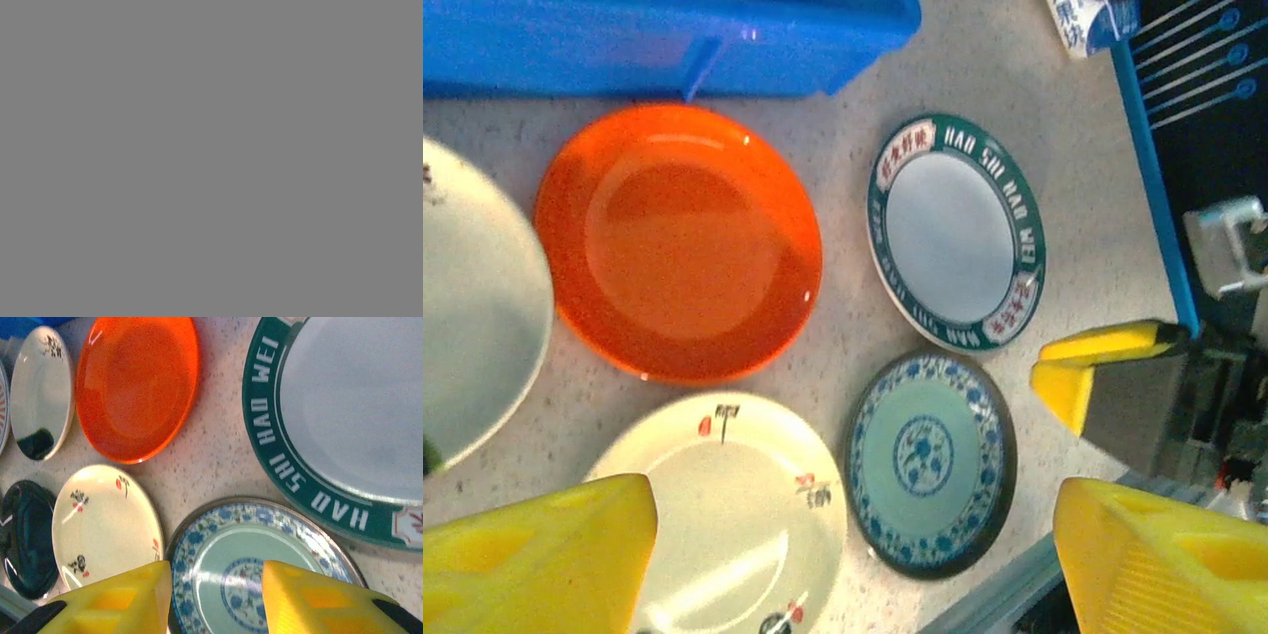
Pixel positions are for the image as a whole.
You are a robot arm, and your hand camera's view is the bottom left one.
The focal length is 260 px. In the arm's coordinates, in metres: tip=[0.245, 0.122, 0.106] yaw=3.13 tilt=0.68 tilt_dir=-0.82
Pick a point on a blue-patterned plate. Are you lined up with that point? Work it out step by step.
Blue-patterned plate: pixel (251, 541)
Where the gripper would land, going straight down: (282, 531)
Gap right in the picture ≈ -0.025 m
Gap up in the picture ≈ -0.010 m
Picture right, in the arm's axes = (cos(yaw), sin(yaw)) = (cos(3.13), sin(3.13)) = (-1.000, 0.012)
Picture up, in the arm's axes = (-sin(yaw), cos(yaw)) = (-0.012, -1.000)
Move = gap right × picture right + gap up × picture up = -0.025 × (-1.000, 0.012) + (-0.010) × (-0.012, -1.000) = (0.025, 0.010) m
Target = tip + move = (0.245, 0.122) + (0.025, 0.010) = (0.270, 0.132) m
Length of the move = √(0.025² + 0.010²) = 0.027 m
Lined up (within 0.02 m)? 0.027 ≥ 0.02, so no
